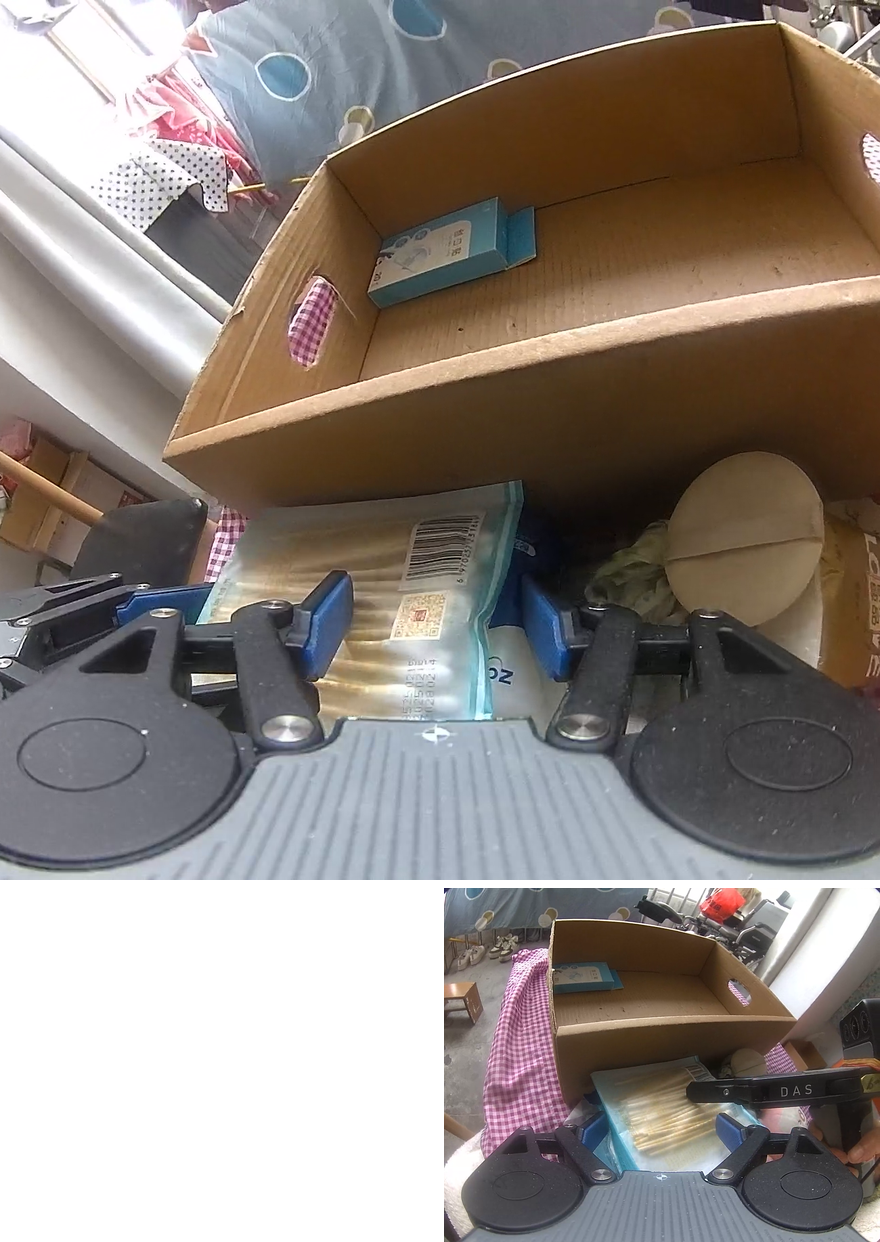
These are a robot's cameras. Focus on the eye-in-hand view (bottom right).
**Assess if the open cardboard box at (667, 1038) is at a larger distance from the camera than the pink checked cloth at (517, 1051).
a: No b: Yes**
a

**camera to pixel (606, 1033) distance pls
a: 31.3 cm b: 14.2 cm**
b

**Please report the distance between the lens and the blue carton at (583, 976).
a: 31.1 cm b: 46.8 cm c: 70.5 cm d: 106.1 cm**
a

**What is the depth value of pixel (662, 1082)?
a: 9.1 cm b: 2.4 cm c: 4.7 cm d: 17.8 cm**
d

**Pixel (646, 1005) further away than pixel (523, 1165)?
a: No b: Yes**
b

